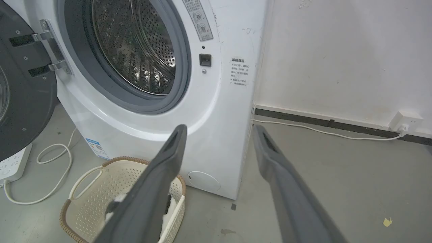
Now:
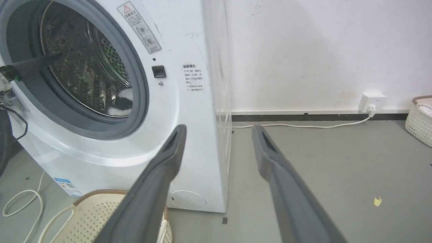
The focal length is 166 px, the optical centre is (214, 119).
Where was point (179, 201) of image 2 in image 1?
[195, 180]
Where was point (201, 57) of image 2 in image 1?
[253, 54]
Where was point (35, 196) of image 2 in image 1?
[66, 150]
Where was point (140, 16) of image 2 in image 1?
[199, 3]
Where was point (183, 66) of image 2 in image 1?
[231, 59]
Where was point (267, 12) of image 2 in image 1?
[316, 7]
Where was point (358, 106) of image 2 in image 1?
[390, 123]
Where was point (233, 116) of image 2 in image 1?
[256, 110]
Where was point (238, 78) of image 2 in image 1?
[270, 72]
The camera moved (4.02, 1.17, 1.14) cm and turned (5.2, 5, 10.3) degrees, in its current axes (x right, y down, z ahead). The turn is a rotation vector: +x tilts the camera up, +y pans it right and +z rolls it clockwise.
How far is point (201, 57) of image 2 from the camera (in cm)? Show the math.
In image 1: (253, 54)
Lens distortion: small
Corrected for the turn = (253, 54) rotated by (-5.2, -5, -10.3) degrees = (227, 67)
Disparity in x = 227 − 201 = 26 px
Pixels from centre = 227 − 214 = 13 px
Depth = (focal length × move right − pixels from centre × move ahead) / disparity = (166 × 4.02 − 13 × 1.14) / 26 = (667.32 − 14.82) / 26 = 652.5 / 26 = 25.1 cm
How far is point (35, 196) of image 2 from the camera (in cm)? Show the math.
In image 1: (66, 150)
Lens distortion: too large to triangulate
Depth ≈ 67.3 cm
